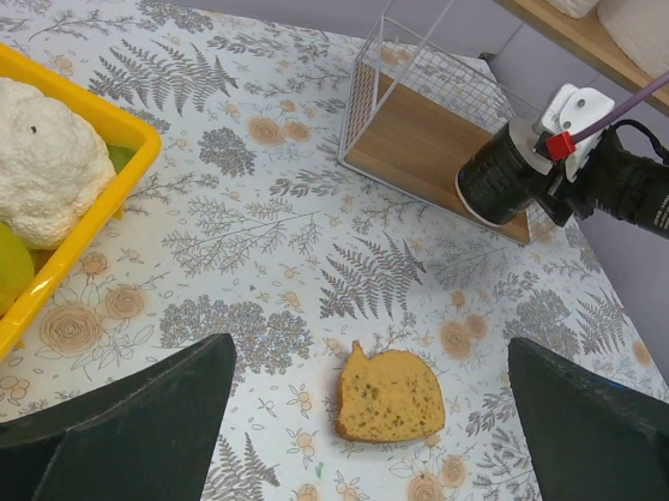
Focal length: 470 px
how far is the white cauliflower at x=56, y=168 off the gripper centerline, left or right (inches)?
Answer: left 8 inches
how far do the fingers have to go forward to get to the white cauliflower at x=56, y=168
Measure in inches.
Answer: approx. 7 inches
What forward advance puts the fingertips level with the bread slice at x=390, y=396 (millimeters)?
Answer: approx. 117 millimeters
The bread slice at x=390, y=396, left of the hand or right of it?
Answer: right
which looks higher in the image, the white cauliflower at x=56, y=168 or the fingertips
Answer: the white cauliflower at x=56, y=168
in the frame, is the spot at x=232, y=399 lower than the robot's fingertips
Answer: yes
